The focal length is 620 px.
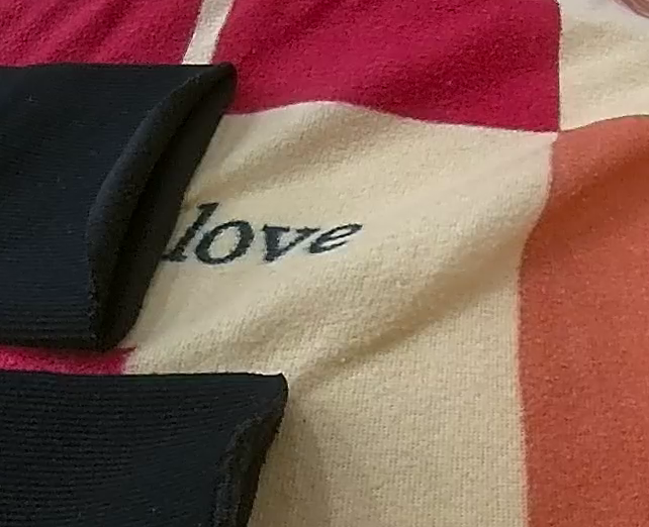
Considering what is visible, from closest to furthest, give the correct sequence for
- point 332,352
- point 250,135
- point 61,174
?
point 332,352 → point 61,174 → point 250,135

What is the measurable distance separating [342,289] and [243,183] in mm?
52

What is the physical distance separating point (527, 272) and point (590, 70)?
0.099m

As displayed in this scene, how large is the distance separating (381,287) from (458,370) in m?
0.028

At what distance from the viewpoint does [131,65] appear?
0.640 ft

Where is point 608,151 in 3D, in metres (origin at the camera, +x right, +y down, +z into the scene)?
(0.084, -0.037, 0.173)

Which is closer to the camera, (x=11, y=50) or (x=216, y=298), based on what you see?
(x=216, y=298)

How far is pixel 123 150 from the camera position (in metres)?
0.164

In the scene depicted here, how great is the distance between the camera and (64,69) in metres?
0.196

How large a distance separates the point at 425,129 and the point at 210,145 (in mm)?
66

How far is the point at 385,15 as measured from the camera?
20.7 centimetres

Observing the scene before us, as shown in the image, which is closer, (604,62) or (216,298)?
(216,298)

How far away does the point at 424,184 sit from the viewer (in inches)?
6.87

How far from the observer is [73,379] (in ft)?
0.409

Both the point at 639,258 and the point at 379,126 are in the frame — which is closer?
the point at 639,258

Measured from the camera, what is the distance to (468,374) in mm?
133

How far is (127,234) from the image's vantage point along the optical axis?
0.150 meters

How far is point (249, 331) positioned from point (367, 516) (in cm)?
5.2

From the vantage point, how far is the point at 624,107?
0.617ft

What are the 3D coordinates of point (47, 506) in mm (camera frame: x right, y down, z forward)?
(-52, 43, 101)

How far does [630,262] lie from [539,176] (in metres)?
0.036

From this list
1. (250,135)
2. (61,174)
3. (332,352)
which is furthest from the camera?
(250,135)

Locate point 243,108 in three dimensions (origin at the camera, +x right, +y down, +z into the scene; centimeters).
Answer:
(-2.6, -5.1, 19.7)
